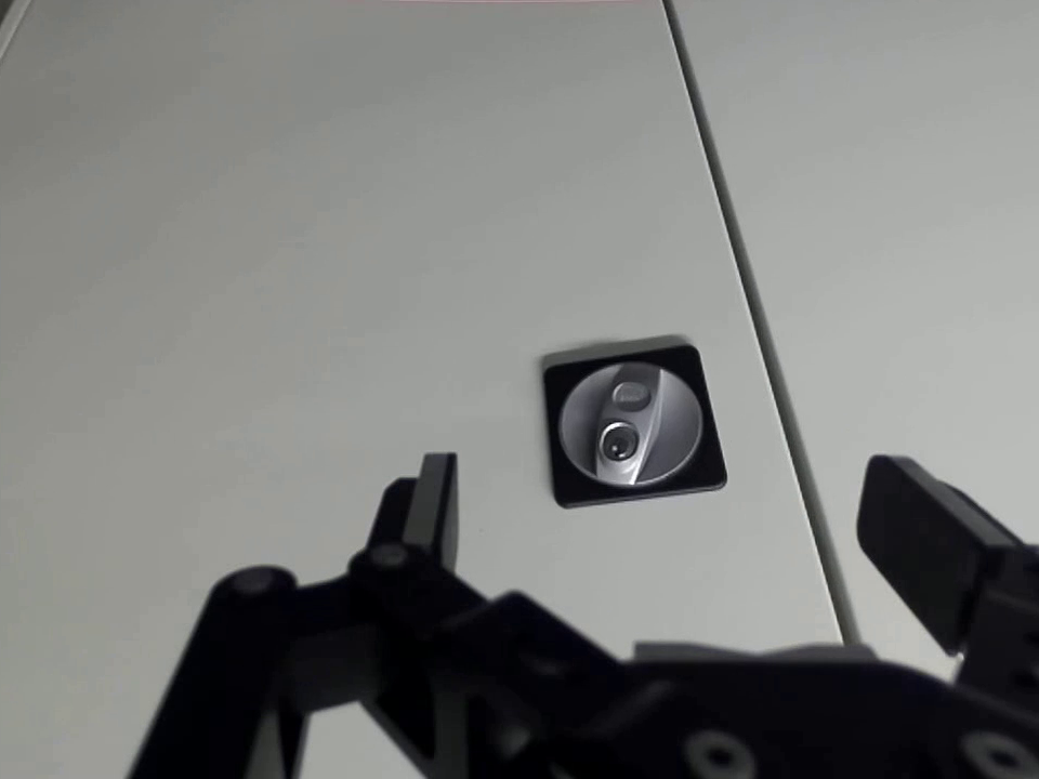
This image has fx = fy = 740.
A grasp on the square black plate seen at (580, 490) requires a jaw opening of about 9cm.
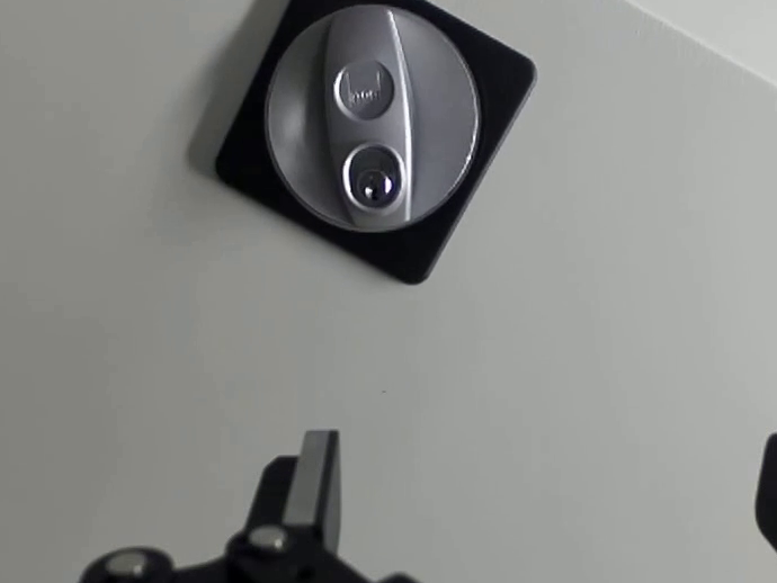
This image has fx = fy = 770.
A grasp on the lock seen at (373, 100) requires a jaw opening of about 8cm.
